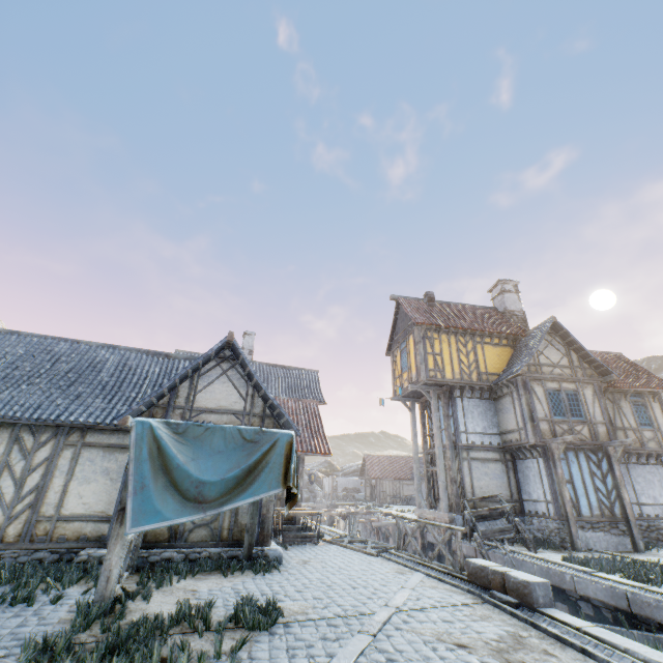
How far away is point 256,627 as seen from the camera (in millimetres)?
5160

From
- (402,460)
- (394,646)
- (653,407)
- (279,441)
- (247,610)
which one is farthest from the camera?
(402,460)

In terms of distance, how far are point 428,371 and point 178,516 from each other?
13.4 meters

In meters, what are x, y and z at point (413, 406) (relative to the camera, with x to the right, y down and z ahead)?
(4.90, 4.47, 19.73)

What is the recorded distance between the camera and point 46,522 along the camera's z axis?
27.2ft

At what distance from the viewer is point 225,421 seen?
10.5 m

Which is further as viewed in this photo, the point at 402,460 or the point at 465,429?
the point at 402,460

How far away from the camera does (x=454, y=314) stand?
19.8m

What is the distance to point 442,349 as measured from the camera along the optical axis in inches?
693

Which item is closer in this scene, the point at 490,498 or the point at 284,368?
the point at 490,498

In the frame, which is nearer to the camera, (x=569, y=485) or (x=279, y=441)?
(x=279, y=441)

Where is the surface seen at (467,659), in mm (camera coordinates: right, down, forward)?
(1822, 4385, 4434)

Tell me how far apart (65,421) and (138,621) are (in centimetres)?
602

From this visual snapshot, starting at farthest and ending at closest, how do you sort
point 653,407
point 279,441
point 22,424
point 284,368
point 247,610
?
point 284,368 > point 653,407 > point 22,424 > point 279,441 > point 247,610

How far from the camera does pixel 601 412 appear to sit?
50.6ft

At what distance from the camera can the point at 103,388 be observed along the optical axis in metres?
10.4

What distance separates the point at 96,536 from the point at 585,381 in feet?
65.4

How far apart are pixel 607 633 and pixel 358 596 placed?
13.5 feet

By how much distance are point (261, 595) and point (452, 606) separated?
3736 mm

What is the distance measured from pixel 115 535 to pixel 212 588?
2490 millimetres

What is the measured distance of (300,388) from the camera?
916 inches

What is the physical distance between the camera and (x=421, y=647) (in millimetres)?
4703

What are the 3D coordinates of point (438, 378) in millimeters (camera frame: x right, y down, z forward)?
(5433, 2388, 16797)
